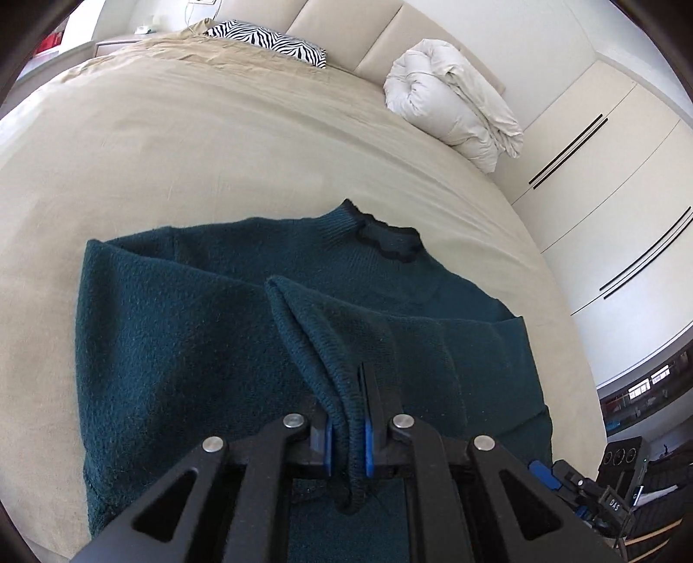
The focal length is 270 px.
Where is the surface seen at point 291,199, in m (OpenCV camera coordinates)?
(-0.053, -0.096, 0.242)

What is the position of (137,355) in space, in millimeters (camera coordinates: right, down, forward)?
(-104, 29, 101)

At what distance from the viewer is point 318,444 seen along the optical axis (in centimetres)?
7.2

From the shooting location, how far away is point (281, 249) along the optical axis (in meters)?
0.197

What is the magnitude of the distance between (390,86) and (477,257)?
45.92 inches

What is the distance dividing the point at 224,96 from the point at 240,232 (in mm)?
326

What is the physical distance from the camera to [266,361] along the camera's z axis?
14.3cm

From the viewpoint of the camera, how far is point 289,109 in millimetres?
382

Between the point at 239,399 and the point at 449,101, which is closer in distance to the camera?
the point at 239,399

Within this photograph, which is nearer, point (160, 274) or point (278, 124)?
point (160, 274)

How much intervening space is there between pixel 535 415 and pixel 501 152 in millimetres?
1283

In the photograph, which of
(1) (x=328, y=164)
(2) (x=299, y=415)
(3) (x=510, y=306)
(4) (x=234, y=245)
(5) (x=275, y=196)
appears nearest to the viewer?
(2) (x=299, y=415)

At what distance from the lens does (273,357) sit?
145mm

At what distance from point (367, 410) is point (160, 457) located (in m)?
0.101

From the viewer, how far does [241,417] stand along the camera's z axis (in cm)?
12.1

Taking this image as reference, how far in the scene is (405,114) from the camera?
901 mm

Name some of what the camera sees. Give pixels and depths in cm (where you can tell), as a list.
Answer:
- bed sheet (216, 143): 23.2 cm
- dark teal knit sweater (173, 354): 11.1 cm
- sleeve (328, 346): 10.4 cm
- zebra pillow (269, 41)
- rolled white duvet (455, 113): 84.5 cm

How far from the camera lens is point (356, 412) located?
0.084 meters
